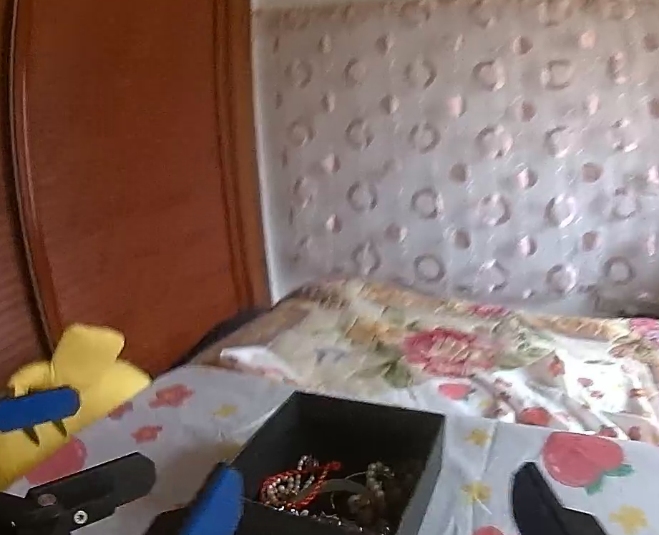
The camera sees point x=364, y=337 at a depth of 119 centimetres.
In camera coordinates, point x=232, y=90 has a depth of 132 centimetres.
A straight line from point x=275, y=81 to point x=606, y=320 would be 195 centimetres long.
